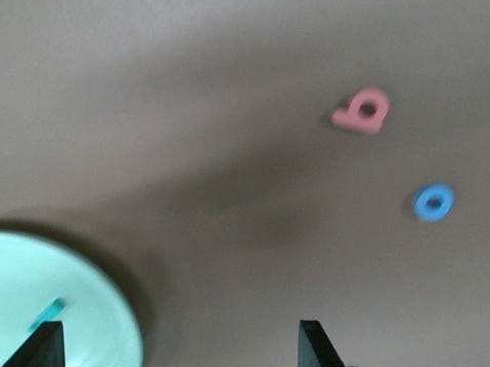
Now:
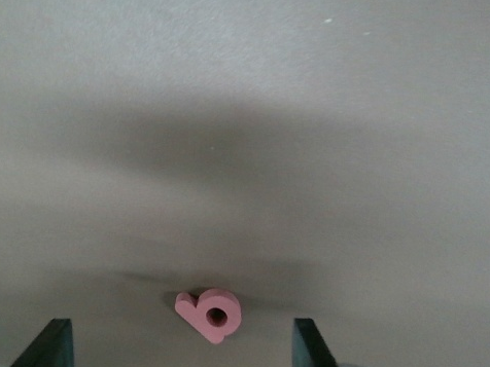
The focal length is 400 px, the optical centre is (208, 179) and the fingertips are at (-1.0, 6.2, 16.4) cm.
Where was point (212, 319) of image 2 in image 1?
[364, 114]
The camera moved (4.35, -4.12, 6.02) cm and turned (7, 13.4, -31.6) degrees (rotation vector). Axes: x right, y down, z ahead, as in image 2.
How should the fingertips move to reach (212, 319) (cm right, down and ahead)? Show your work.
Same point in image 1: (364, 114)
Lens distortion: small
Without the rotation = (364, 114) rotated by (-7, -13.4, 31.6) degrees = (265, 225)
Disparity in y = 225 − 319 = -94 px
Pixels from centre = 225 − 179 = 46 px
Depth = (focal length × move down − pixels from centre × move ahead) / disparity = (400 × (-4.12) − 46 × 6.02) / (-94) = (-1648 − 276.92) / (-94) = -1924.92 / (-94) = 20.5 cm
Right of the camera = (x − centre x) × depth / focal length = (212 − 208) × 20.5 / 400 = 0.2 cm
Down from the camera = (y − centre y) × depth / focal length = (319 − 179) × 20.5 / 400 = 7.2 cm
Offset = (right, down, depth) − fingertips = (0.2, 7.2, 20.5) − (-1.0, 6.2, 16.4) = (1.2, 1.0, 4.1) cm
Is that point where the fingertips would close? no
